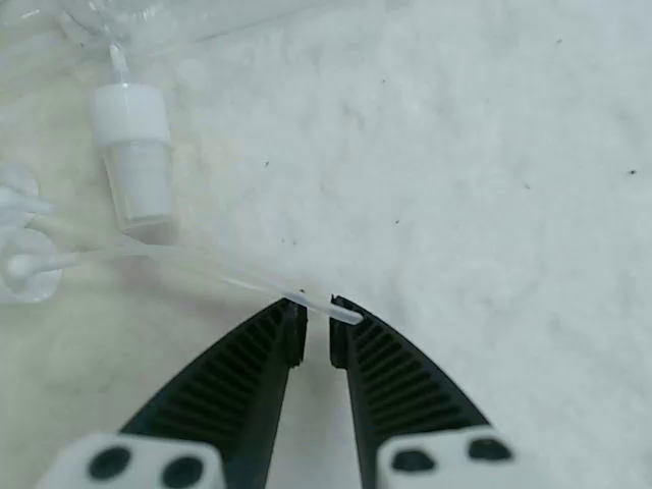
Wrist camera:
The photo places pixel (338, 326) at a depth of 131 mm.
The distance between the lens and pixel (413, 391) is 96 mm.
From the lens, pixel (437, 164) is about 176 mm away.
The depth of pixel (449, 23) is 181 mm.
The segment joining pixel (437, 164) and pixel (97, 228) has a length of 136 mm.
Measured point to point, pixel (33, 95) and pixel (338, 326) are 164 mm apart.
